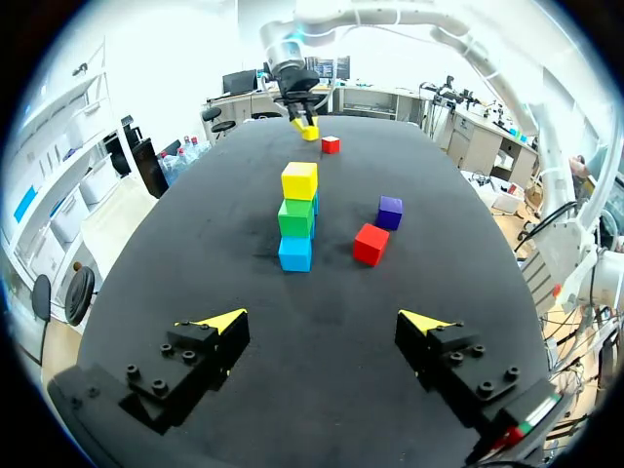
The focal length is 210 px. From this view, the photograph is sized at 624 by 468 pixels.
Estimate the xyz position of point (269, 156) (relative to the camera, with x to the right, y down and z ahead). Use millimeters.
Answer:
(-119, -187, 431)

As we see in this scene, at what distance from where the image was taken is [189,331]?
0.063 metres

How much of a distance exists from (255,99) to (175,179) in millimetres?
1860

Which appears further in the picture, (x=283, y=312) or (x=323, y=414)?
(x=283, y=312)

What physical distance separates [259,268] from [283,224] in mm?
61

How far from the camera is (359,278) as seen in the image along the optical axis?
216 millimetres

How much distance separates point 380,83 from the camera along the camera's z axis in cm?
212.5

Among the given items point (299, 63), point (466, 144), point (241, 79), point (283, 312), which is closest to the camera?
point (283, 312)

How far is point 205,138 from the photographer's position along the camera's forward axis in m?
2.355

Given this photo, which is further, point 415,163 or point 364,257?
point 415,163

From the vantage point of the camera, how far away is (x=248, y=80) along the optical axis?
7.186 ft

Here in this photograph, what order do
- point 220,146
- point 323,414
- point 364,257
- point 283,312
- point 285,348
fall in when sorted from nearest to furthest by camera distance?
1. point 323,414
2. point 285,348
3. point 283,312
4. point 364,257
5. point 220,146

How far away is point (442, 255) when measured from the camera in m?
0.233

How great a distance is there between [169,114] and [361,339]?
2.830 metres

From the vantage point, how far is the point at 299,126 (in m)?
0.451

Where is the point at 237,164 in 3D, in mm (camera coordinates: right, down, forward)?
(-190, -167, 414)

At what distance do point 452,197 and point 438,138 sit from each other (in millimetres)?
2381

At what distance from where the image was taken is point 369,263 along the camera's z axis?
226 mm

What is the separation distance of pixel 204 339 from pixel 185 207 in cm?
33.6

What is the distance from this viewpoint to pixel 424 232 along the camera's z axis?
262mm

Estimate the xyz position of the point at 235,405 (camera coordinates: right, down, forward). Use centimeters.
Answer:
(-7.4, 14.4, 12.2)

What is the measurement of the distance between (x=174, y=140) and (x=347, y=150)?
251.9 cm

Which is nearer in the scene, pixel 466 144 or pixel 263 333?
pixel 263 333
